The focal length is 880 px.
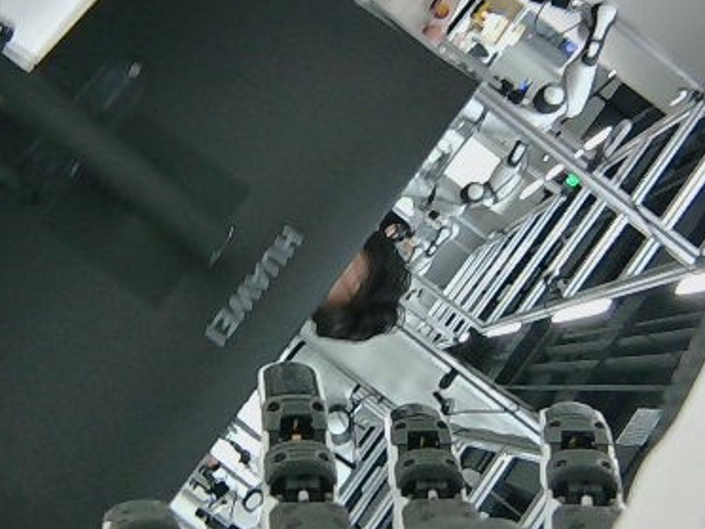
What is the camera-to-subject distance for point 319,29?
77.4 centimetres

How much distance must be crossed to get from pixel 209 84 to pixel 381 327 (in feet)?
2.36

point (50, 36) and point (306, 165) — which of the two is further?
point (50, 36)

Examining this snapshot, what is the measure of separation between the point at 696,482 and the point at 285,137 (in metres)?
0.67

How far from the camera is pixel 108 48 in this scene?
2.489ft

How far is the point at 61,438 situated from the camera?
0.67 m

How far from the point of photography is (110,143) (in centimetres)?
63.6

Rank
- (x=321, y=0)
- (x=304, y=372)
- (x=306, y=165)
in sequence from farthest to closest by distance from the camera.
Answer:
(x=321, y=0), (x=306, y=165), (x=304, y=372)

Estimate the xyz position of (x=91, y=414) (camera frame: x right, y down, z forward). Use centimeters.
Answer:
(-19.8, 11.4, 67.2)

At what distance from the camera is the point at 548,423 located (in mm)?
233

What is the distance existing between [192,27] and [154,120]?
0.317ft

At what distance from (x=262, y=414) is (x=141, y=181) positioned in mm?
433

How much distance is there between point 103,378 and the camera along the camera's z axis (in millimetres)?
676

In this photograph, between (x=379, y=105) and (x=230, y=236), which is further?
(x=379, y=105)

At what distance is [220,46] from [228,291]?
0.22 meters

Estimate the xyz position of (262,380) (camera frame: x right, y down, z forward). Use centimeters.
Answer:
(-2.5, 3.2, 24.5)

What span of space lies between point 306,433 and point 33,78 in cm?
48.2

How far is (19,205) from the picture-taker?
70.9cm

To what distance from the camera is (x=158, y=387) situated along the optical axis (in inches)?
26.64

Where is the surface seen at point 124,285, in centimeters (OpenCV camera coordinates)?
(-17.9, 1.6, 69.0)

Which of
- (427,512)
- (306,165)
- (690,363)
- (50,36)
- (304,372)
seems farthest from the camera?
(50,36)

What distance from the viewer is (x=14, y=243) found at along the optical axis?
27.58 inches

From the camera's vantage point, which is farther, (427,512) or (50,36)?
(50,36)
